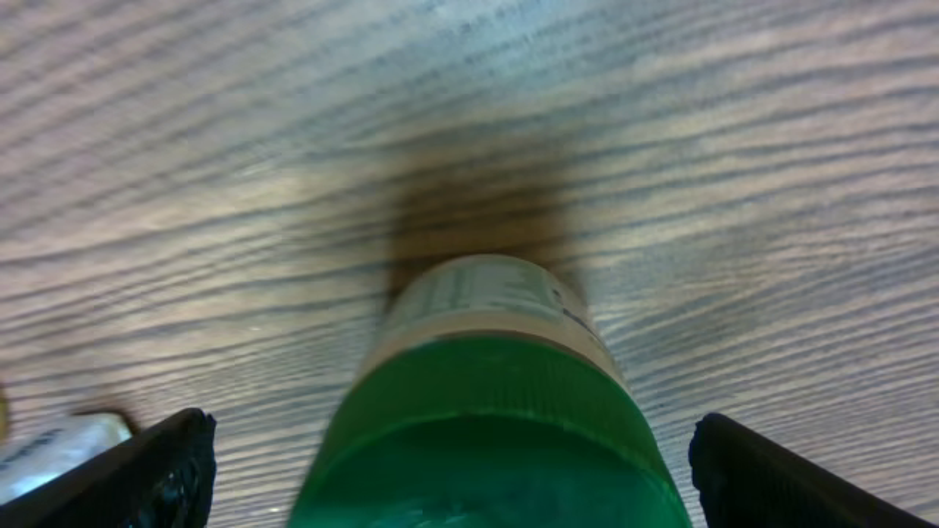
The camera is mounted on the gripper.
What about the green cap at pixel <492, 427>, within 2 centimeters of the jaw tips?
No.
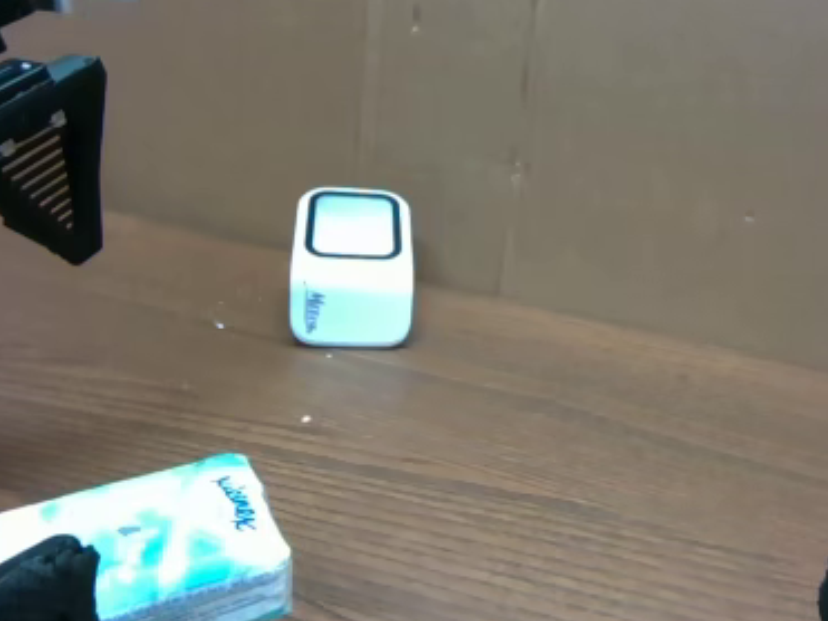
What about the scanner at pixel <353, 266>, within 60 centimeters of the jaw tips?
Yes.
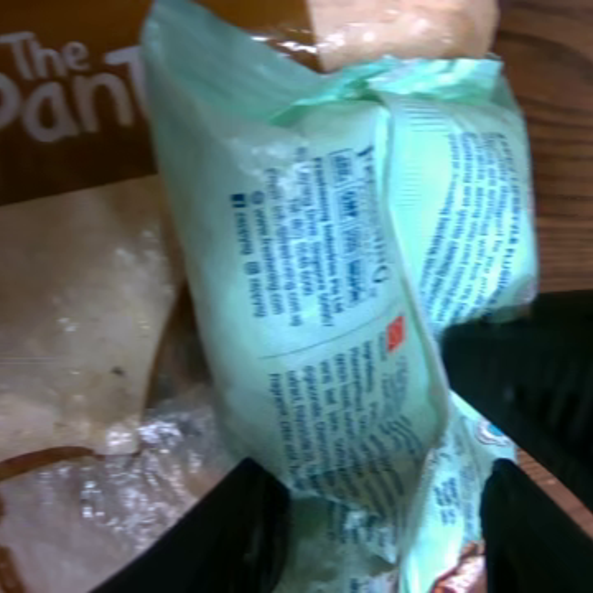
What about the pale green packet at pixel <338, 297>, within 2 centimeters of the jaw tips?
No.
